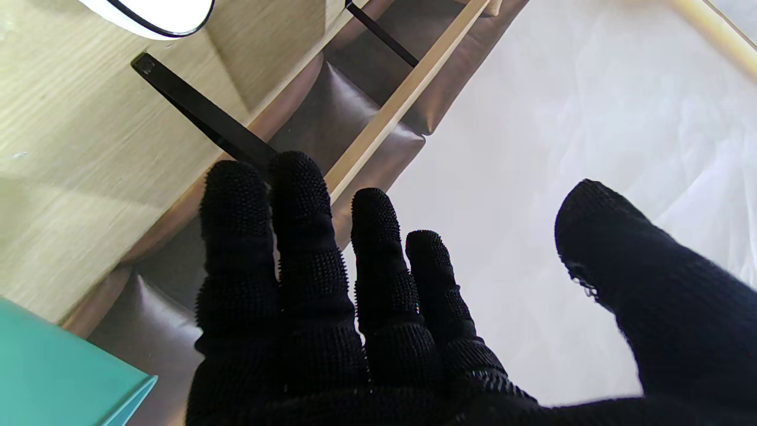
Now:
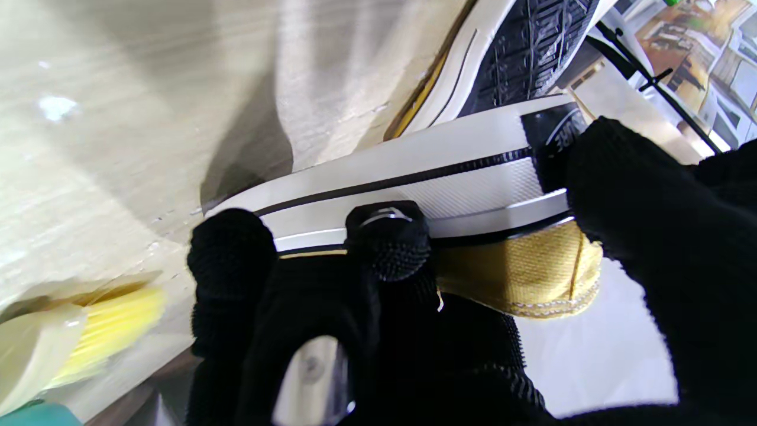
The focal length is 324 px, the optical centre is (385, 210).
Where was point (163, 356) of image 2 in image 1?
[118, 233]
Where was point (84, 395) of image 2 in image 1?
[17, 275]
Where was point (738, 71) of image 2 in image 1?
out of view
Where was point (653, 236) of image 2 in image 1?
on the gripper
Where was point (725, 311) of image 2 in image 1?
on the gripper
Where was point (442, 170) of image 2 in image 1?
out of view
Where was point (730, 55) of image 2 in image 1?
out of view
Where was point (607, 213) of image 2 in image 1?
on the gripper
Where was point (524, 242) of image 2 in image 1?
out of view
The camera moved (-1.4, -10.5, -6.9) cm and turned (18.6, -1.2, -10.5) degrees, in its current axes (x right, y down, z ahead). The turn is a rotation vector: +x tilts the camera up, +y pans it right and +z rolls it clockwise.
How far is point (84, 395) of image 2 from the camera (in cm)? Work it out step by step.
In image 1: (17, 275)
Lens distortion: too large to triangulate
Estimated depth ≈ 31.8 cm
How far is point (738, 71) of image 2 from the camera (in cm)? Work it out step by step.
In image 1: out of view, so can't triangulate
Estimated depth ≈ 121.6 cm
